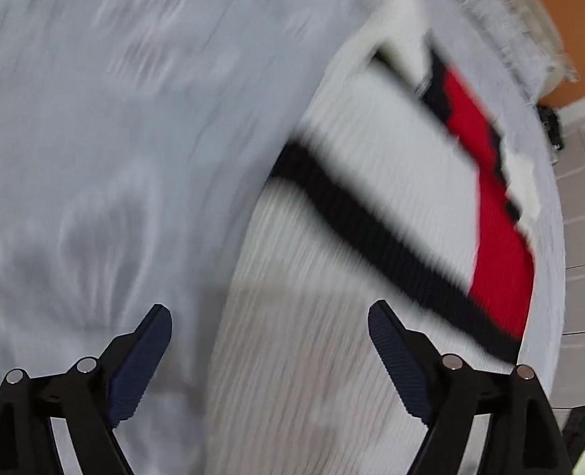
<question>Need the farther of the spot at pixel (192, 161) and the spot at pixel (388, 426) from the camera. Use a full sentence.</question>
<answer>Looking at the spot at pixel (192, 161) and the spot at pixel (388, 426), the one further back is the spot at pixel (388, 426).</answer>
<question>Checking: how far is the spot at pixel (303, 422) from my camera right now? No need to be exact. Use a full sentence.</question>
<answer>The spot at pixel (303, 422) sits 145 millimetres from the camera.</answer>
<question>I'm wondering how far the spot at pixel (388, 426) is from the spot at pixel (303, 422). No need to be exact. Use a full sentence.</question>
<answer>In the real scene, the spot at pixel (303, 422) and the spot at pixel (388, 426) are separated by 82 millimetres, point to point.</answer>
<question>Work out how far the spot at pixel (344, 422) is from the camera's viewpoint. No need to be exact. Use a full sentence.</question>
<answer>Looking through the camera, the spot at pixel (344, 422) is about 158 millimetres away.</answer>
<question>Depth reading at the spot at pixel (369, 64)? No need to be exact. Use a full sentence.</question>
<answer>The range from the camera to the spot at pixel (369, 64) is 240 millimetres.</answer>
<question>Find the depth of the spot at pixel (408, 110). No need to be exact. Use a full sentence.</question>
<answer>The estimated depth of the spot at pixel (408, 110) from the camera is 246 millimetres.</answer>
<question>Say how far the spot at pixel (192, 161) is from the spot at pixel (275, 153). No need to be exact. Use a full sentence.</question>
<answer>The direct distance between the spot at pixel (192, 161) and the spot at pixel (275, 153) works out to 51 millimetres.</answer>
